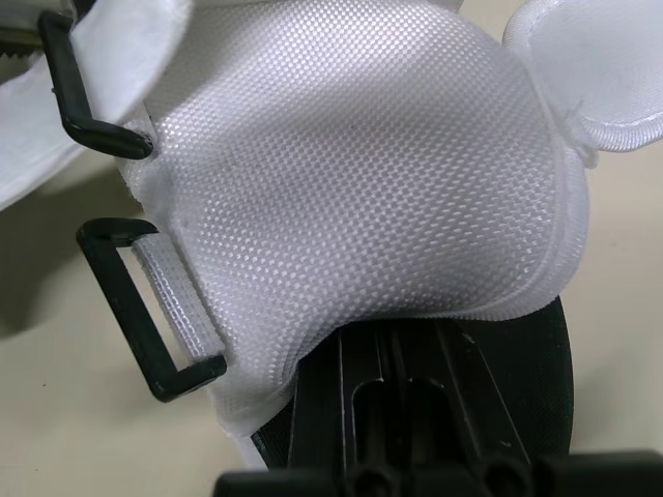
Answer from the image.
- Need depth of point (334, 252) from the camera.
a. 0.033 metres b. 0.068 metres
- b
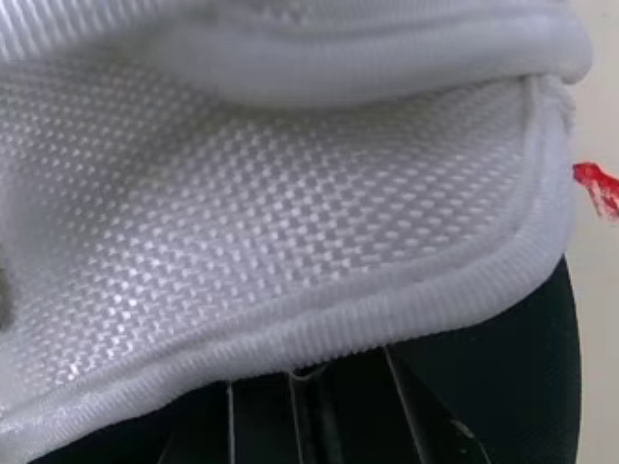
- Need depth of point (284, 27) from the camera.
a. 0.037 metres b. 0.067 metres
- b
